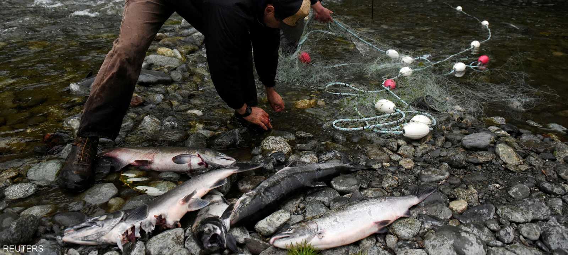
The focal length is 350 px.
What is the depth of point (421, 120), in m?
4.59
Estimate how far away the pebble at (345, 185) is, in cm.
367.0
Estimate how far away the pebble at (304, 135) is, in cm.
463.7
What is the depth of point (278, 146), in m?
4.29
